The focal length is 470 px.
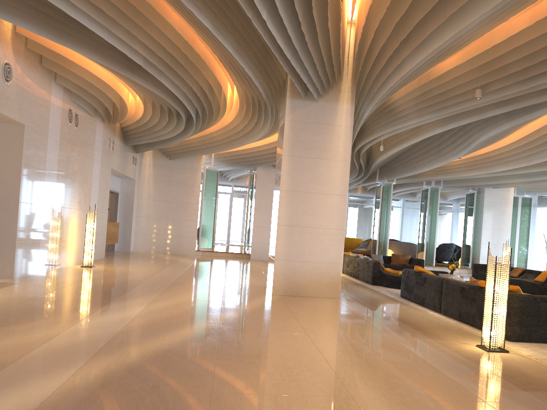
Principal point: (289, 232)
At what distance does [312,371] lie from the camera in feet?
12.9

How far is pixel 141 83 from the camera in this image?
8.20m

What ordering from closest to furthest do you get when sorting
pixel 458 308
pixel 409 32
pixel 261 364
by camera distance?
1. pixel 261 364
2. pixel 409 32
3. pixel 458 308

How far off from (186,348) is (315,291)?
4.43 meters

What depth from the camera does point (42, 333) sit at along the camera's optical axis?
449cm

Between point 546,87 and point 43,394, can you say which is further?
point 546,87

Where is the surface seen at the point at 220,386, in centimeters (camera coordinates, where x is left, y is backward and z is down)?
(49, -338, 110)

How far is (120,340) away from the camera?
4468 mm

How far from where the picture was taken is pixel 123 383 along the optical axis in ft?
10.8

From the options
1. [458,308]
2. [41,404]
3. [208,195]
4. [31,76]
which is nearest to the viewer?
[41,404]

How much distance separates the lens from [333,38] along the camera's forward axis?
6.99 m

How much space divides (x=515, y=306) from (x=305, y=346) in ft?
8.98

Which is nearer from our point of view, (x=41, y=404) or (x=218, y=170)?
(x=41, y=404)

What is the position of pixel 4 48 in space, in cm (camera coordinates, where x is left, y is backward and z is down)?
(426, -706, -275)

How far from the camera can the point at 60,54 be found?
27.8 ft

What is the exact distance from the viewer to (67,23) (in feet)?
21.4

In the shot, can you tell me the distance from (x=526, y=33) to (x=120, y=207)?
14.4 metres

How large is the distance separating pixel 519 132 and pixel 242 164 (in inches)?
388

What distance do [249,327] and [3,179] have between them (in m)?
5.33

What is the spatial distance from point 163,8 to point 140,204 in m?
12.1

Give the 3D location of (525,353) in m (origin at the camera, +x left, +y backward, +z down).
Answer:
(-2.56, -5.14, 1.32)

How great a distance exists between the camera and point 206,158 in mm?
19063

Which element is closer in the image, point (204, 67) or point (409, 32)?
point (409, 32)
